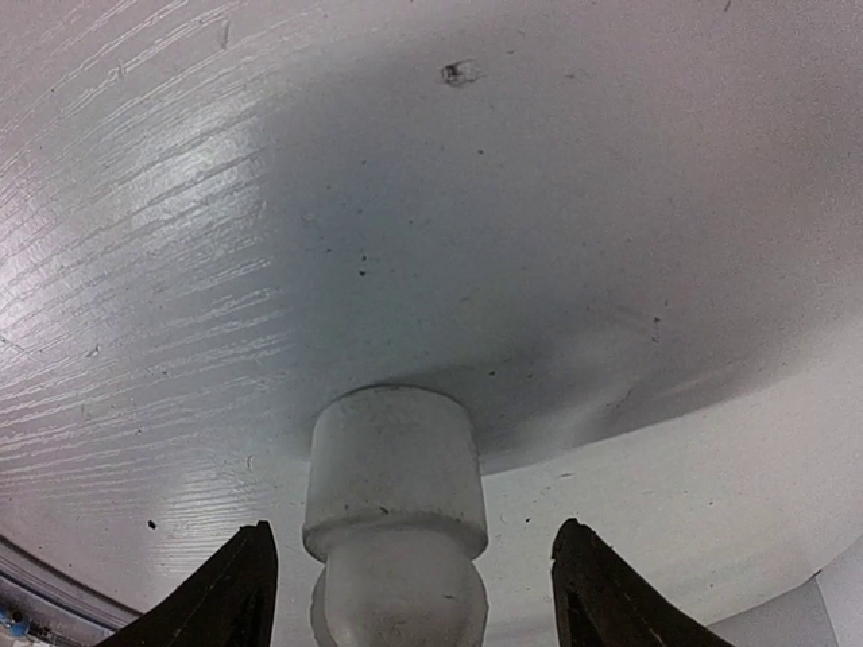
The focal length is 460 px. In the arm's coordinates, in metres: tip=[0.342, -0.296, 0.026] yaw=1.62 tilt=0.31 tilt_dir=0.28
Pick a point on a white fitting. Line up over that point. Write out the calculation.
White fitting: at (397, 531)
Spot straight below the gripper: (414, 457)
Error right in the image ≈ -0.005 m
Error up in the image ≈ 0.027 m, ignoring height (the point only appears below the landing spot because of the viewpoint)
Image right, in the arm's axes = (cos(yaw), sin(yaw)) = (cos(1.62), sin(1.62)) = (-0.049, 0.999)
Image up, in the arm's axes = (-sin(yaw), cos(yaw)) = (-0.999, -0.049)
Move = error right × image right + error up × image up = -0.005 × (-0.049, 0.999) + 0.027 × (-0.999, -0.049) = (-0.027, -0.006) m
Goal = tip + move = (0.342, -0.296) + (-0.027, -0.006) = (0.315, -0.302) m
Length of the move = √((-0.027)² + (-0.006)²) = 0.028 m
Lined up before the move (within 0.02 m)? 0.028 ≥ 0.02, so no
